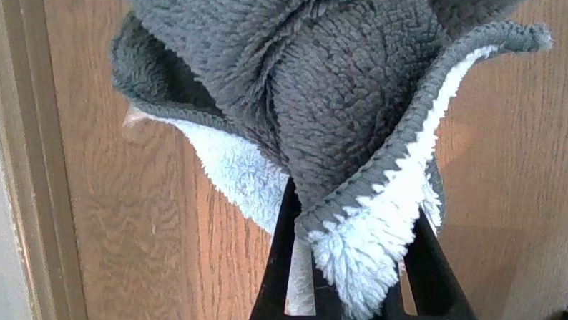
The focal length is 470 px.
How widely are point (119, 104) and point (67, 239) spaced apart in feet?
0.527

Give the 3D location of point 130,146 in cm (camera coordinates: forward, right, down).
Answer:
(48.5, -15.6, -1.3)

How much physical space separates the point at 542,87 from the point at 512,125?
4.4 centimetres

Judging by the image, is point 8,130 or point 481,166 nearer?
point 8,130

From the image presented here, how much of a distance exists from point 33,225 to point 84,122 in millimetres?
110

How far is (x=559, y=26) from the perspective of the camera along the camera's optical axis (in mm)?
426

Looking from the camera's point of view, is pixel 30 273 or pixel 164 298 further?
pixel 164 298

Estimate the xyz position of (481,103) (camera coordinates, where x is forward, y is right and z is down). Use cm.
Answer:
(45.5, 19.2, -5.5)

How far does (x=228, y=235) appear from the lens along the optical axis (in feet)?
1.697

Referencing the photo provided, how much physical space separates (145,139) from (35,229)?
135 mm

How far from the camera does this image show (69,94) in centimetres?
46.8

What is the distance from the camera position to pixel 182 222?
20.17 inches

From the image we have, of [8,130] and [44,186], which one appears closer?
[8,130]

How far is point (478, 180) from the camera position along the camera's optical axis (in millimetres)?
481

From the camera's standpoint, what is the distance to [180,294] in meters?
0.545

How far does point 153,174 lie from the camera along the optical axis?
1.624 feet

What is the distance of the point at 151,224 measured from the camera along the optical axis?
515 millimetres

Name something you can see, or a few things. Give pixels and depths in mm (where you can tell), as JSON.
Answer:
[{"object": "cloth", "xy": [335, 74]}, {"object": "pale baseboard strip", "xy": [26, 183], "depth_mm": 439}]
